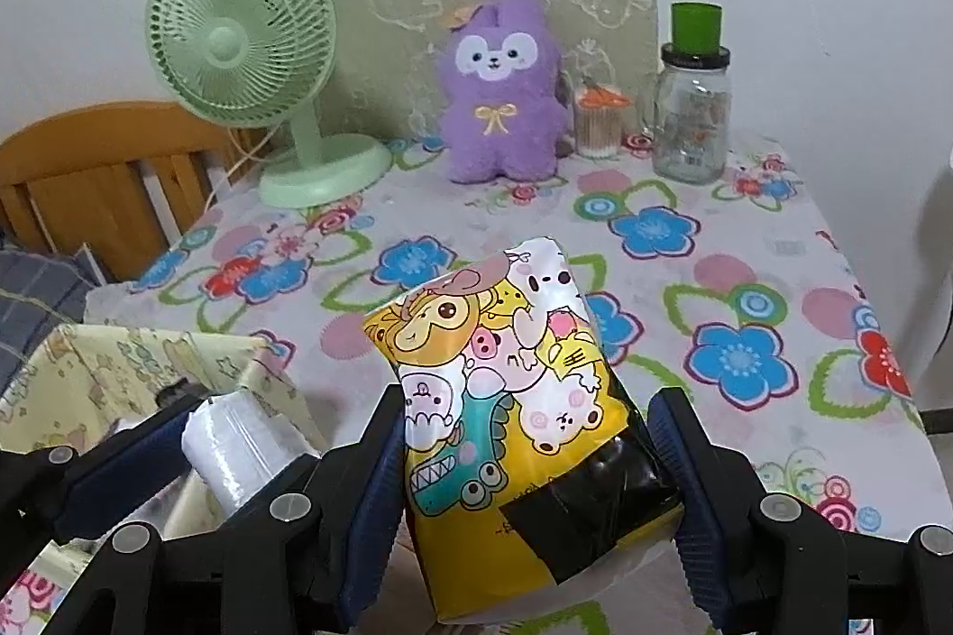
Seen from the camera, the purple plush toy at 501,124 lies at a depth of 577 millimeters.
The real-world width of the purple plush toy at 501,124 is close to 125 millimeters.
